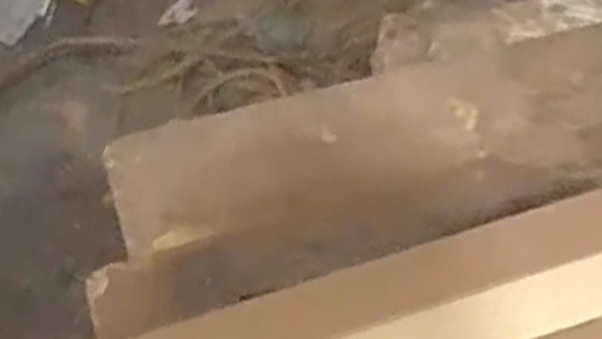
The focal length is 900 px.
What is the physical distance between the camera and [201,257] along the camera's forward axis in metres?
0.71

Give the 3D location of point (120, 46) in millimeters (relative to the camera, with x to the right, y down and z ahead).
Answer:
(-311, -211, 1543)

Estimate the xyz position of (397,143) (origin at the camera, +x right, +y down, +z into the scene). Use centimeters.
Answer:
(8.5, -2.2, 80.5)

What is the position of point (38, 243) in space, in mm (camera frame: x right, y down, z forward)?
(-430, 121, 1439)

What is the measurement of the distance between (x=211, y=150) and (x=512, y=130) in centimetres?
26.8

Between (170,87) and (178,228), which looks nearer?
(178,228)

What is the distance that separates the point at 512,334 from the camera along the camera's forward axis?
574 millimetres

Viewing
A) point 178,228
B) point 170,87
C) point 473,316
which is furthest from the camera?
point 170,87

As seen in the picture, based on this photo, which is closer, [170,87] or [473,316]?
[473,316]

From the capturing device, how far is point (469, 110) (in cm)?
81.1

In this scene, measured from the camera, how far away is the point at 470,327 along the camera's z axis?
57.3cm

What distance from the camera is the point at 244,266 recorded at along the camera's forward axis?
705mm

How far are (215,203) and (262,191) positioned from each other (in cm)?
4.4

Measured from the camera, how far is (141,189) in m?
0.79

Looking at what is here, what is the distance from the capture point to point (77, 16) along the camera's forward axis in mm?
1675

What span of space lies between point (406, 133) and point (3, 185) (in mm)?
852

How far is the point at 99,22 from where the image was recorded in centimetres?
169.4

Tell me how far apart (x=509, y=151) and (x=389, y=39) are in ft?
0.61

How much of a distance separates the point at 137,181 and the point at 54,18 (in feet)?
3.11

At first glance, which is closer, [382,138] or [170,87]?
[382,138]

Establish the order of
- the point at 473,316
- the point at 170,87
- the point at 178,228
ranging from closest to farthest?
1. the point at 473,316
2. the point at 178,228
3. the point at 170,87

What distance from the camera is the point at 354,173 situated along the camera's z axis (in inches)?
31.56

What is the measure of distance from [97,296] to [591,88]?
478mm
